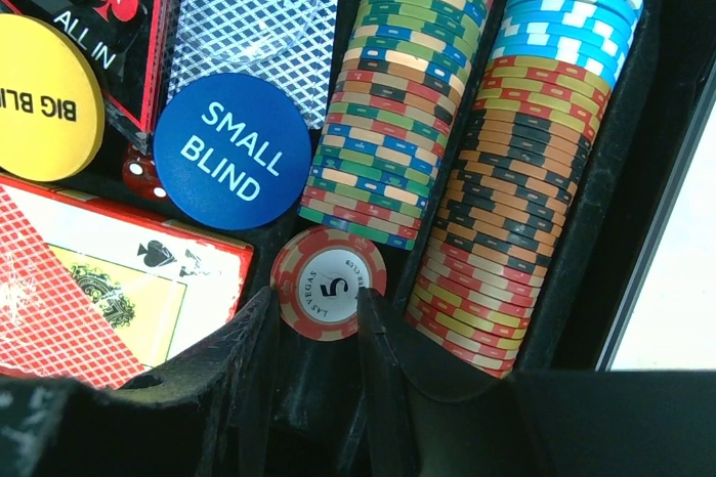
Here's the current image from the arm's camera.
**Question:** Is the target, the blue button @ [232, 146], left or right of where the fingers are? Reply in plain English.
**Answer:** To bring the tool in line with the blue button @ [232, 146], nudge it left.

**Question:** Is the target, the yellow button @ [27, 88], left or right of where the fingers are? Reply in plain English.
**Answer:** To bring the tool in line with the yellow button @ [27, 88], nudge it left.

**Question:** Along the direction of approach, how far does the blue button @ [232, 146] lie ahead of the tips? Reply in plain English.
**Answer:** The remaining forward travel before the fingers are even with the blue button @ [232, 146] is 2.9 cm.

**Question:** Tell me how much farther the gripper must advance to line up with the yellow button @ [27, 88]. Reply in plain English.
**Answer:** Ignoring sideways offset, the yellow button @ [27, 88] is ahead of the fingertips along the approach axis by 3.5 cm.

